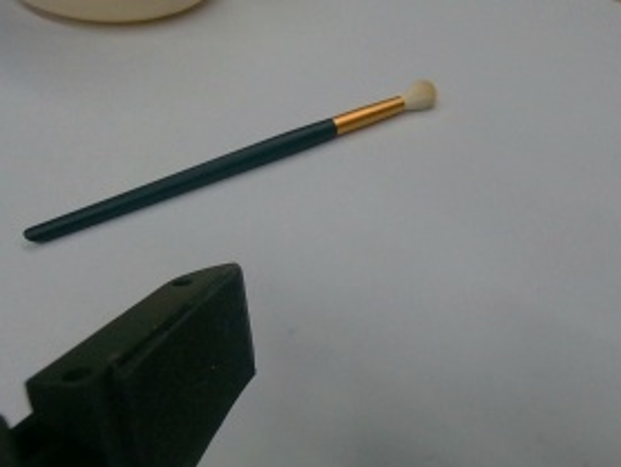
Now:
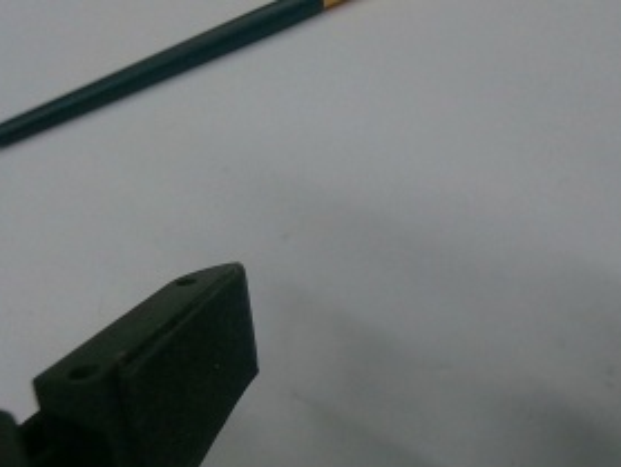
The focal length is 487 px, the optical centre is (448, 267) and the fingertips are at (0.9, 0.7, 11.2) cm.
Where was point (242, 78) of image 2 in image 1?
[261, 191]
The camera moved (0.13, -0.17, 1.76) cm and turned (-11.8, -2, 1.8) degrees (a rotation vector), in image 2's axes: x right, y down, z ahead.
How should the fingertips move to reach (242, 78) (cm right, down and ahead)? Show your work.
Match in image 1: (261, 191)
Lens distortion: small
With the camera's turn undone = (261, 191) rotated by (11.8, 2, -1.8) degrees = (267, 91)
Shift in x = 267 - 242 = 25 px
Pixels from centre = 267 - 448 = -181 px
Depth = (focal length · move right - pixels from centre · move ahead) / shift = (487 · 0.13 - (-181) · 1.76) / 25 = (63.31 - (-318.56)) / 25 = 381.87 / 25 = 15.3 cm
Right of the camera = (x - centre x) · depth / focal length = (242 - 448) · 15.3 / 487 = -6.5 cm
Down from the camera = (y - centre y) · depth / focal length = (78 - 267) · 15.3 / 487 = -5.9 cm
Offset = (right, down, depth) - fingertips = (-6.5, -5.9, 15.3) - (0.9, 0.7, 11.2) = (-7.4, -6.6, 4.1) cm
Between the fingers? no
